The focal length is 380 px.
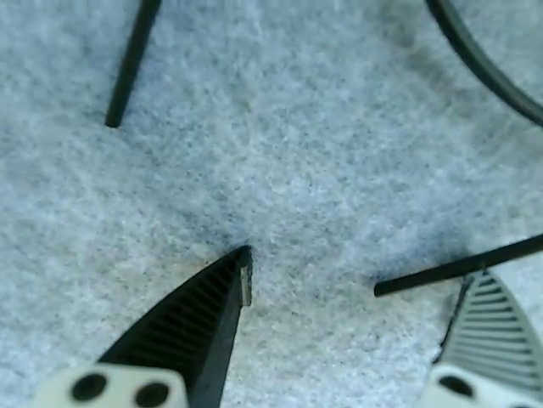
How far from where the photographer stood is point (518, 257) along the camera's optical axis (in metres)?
0.108

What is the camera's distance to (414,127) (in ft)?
0.308

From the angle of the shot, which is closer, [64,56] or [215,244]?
[64,56]

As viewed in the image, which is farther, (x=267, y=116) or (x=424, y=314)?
(x=424, y=314)

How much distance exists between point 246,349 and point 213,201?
0.207 feet

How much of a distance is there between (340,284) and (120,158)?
75mm

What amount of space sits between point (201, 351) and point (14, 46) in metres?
0.082

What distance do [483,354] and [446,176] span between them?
0.043 m

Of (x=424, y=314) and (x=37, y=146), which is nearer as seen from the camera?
(x=37, y=146)

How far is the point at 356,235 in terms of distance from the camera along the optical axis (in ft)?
0.365

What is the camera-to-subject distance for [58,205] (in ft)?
0.363

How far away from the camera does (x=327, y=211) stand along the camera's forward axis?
0.107m

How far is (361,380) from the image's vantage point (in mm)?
146

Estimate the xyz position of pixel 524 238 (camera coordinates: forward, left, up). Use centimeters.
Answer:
(10.9, -7.2, -1.0)

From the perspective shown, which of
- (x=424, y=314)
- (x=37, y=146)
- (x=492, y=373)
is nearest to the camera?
(x=492, y=373)

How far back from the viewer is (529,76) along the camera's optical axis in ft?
0.284

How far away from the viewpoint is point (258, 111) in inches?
3.69

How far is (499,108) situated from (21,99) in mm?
115

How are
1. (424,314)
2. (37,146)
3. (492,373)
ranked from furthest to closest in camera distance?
(424,314) > (37,146) > (492,373)

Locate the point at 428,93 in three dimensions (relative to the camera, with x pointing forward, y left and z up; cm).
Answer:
(9.0, -3.7, 2.6)

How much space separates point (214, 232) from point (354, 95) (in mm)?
55

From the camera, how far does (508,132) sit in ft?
0.307

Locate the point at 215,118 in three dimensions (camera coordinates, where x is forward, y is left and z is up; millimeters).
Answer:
(95, 14, 21)
